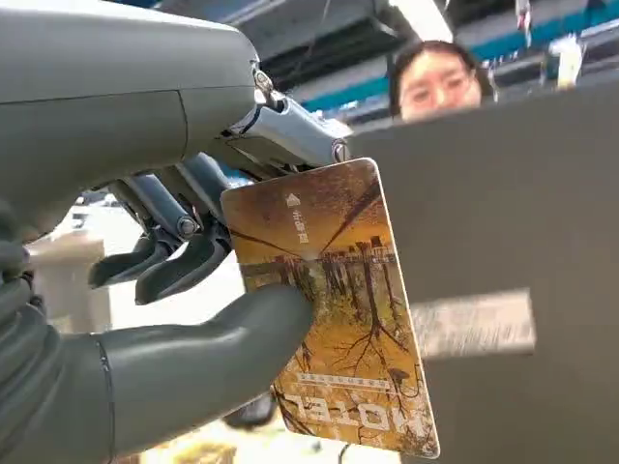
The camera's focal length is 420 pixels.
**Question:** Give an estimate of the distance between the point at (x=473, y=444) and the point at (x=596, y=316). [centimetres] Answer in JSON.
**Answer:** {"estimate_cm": 9.8}

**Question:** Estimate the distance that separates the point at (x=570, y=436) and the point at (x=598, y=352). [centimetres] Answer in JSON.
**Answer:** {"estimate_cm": 5.1}

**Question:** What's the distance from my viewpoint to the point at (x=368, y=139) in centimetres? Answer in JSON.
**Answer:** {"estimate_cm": 20.9}

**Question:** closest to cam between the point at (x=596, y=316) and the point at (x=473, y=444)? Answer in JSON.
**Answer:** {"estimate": "point at (x=596, y=316)"}

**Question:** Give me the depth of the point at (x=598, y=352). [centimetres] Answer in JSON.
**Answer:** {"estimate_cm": 20.4}

